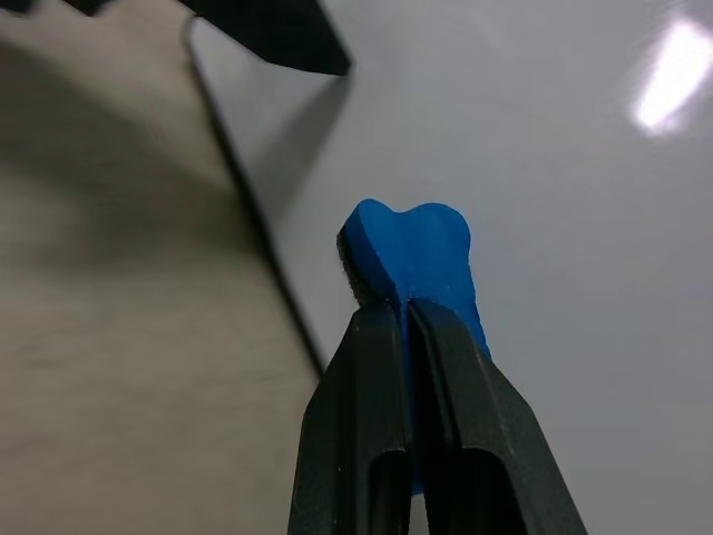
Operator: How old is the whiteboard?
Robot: Can't tell from the photo
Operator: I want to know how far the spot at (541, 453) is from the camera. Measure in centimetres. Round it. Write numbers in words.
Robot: Six centimetres.
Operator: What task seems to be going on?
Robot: Wiping a whiteboard
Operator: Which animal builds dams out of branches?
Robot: Beavers build dams out of branches and mud.
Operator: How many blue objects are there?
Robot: One
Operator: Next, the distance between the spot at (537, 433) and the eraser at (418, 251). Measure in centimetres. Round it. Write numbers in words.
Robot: Six centimetres.
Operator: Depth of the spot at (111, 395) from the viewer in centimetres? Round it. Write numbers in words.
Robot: Twelve centimetres.
